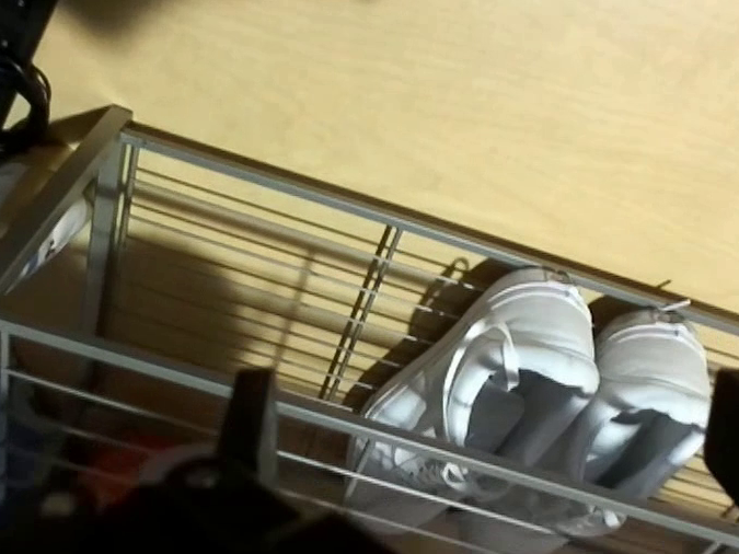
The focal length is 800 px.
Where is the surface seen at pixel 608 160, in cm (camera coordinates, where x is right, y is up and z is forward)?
(15.9, 7.8, 54.7)

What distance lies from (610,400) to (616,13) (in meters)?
0.247

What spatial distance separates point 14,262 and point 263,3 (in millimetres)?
219

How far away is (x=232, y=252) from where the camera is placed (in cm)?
61.0

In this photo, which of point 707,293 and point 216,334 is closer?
point 707,293

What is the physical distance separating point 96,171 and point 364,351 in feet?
0.814

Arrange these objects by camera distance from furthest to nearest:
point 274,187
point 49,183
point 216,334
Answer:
point 216,334 → point 274,187 → point 49,183

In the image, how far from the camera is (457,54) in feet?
1.688

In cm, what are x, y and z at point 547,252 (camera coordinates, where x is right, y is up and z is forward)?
(12.9, 1.8, 59.2)

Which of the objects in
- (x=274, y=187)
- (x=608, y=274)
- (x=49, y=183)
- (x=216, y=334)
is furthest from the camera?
(x=216, y=334)

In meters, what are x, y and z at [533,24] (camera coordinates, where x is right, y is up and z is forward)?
(0.100, 0.154, 0.501)

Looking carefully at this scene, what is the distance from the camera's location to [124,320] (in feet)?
2.157

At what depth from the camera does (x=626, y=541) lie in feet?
2.533

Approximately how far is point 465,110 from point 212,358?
300 millimetres

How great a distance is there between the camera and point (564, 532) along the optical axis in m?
0.602

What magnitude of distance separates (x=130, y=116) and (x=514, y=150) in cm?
26.3

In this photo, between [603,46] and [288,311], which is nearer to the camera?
[603,46]

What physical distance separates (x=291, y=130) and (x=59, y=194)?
0.161 m

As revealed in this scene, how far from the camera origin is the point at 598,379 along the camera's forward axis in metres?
0.544

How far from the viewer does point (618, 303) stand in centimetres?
60.9

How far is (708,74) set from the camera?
50.9cm

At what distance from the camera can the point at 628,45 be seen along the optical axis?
50.3 cm
